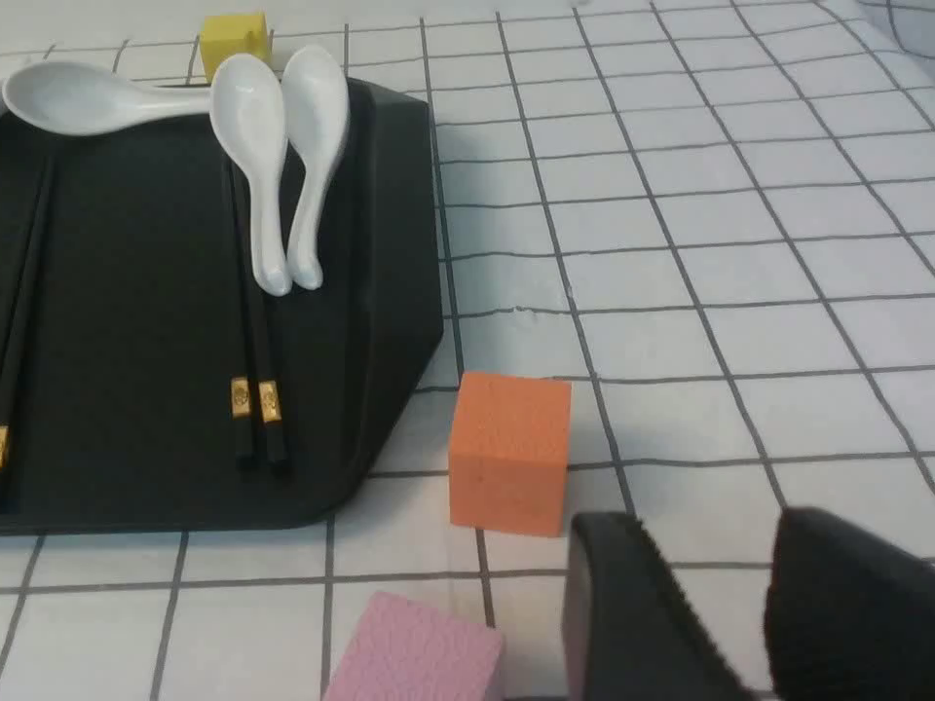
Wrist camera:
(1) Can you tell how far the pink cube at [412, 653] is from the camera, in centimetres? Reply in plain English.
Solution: In this image, the depth of the pink cube at [412, 653] is roughly 22.7cm.
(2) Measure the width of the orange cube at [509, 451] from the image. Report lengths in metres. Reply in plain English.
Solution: Width-wise, the orange cube at [509, 451] comes in at 0.035m.
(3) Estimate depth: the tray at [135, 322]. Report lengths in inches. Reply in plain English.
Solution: The depth of the tray at [135, 322] is 15.0in.
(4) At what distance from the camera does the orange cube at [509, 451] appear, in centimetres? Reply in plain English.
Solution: From where the picture was taken, the orange cube at [509, 451] is about 26.4cm away.
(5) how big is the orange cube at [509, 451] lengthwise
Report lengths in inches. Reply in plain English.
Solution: Based on the photo, the length of the orange cube at [509, 451] is estimated at 2.0in.
